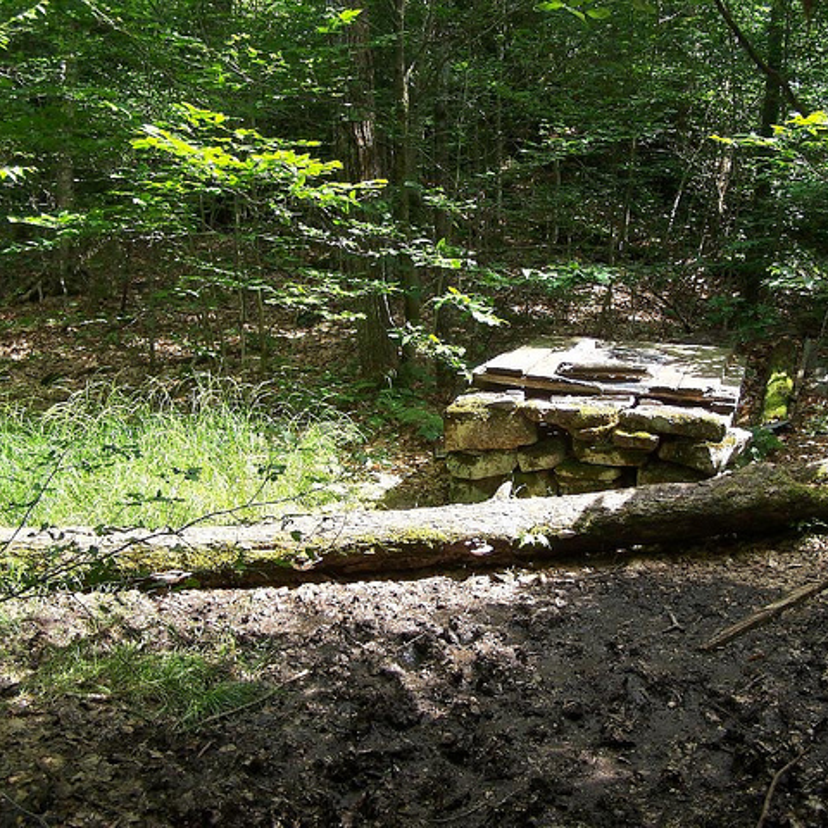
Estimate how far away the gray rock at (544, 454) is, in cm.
555.5
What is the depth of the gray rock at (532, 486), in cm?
558.2
